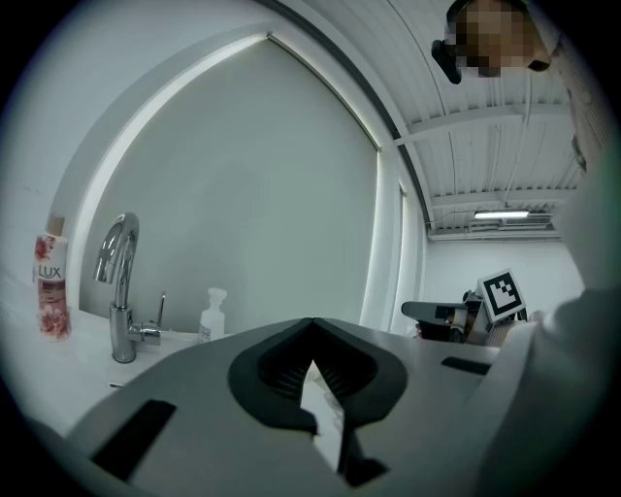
### Measured from the camera, is the pump bottle at pixel (211, 314) farther than pixel (351, 215)?
no

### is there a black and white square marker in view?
Yes, there's one on the right side of the picture.

### How far is pixel (295, 287) from the pump bottle at pixel (211, 314)? (in centimeters)
~41.9 cm

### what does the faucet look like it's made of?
It looks like shiny chromed metal.

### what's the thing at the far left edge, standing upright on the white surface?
a LUX bottle

### Tell me the distance between pixel (428, 311) and pixel (351, 215). (in centimeters)
~83.1 cm

### From this vantage point, how far off is pixel (428, 311)? (in centimeters)
~18.7 cm

